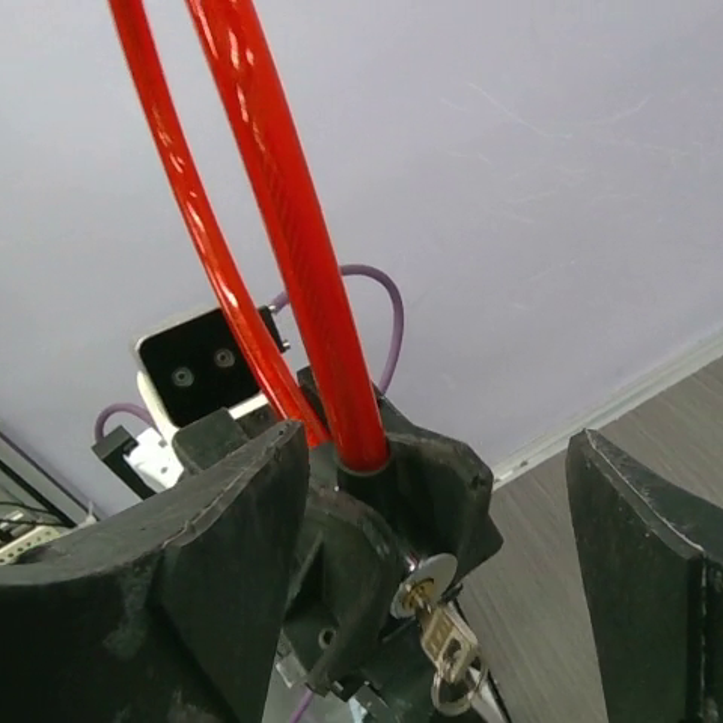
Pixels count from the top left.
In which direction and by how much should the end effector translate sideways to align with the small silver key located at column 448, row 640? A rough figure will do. right: 3 millimeters
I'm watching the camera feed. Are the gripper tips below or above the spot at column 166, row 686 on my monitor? above
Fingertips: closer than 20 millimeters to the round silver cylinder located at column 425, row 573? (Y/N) N
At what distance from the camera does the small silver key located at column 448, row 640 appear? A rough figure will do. ~182 millimeters
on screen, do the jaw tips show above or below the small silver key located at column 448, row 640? above
